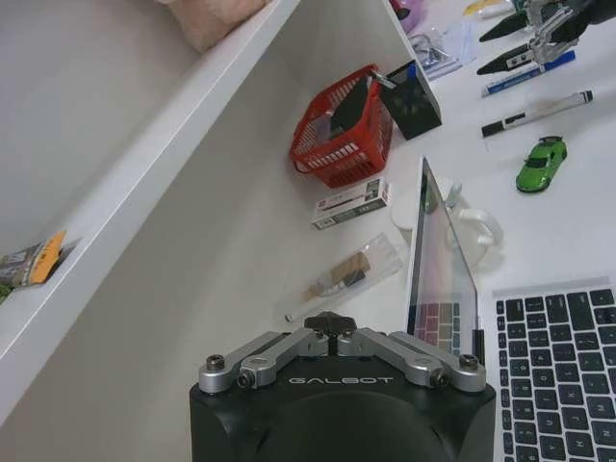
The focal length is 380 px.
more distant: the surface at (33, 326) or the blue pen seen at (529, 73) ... the blue pen seen at (529, 73)
